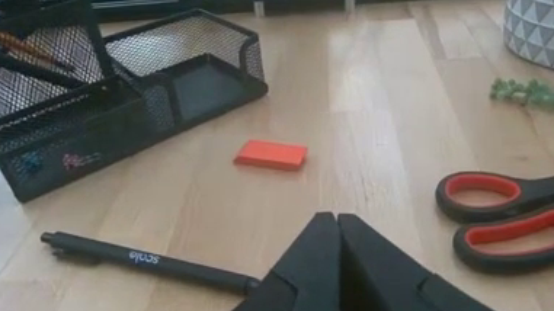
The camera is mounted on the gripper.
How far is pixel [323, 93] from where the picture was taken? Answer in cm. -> roughly 39.7 cm
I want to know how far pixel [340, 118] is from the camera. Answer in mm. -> roughly 362 mm
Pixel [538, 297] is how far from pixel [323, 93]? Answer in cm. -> roughly 23.3 cm
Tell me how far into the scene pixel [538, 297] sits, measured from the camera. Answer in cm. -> roughly 21.4 cm
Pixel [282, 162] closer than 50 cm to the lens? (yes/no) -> yes
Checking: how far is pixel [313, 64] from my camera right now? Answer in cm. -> roughly 44.4 cm
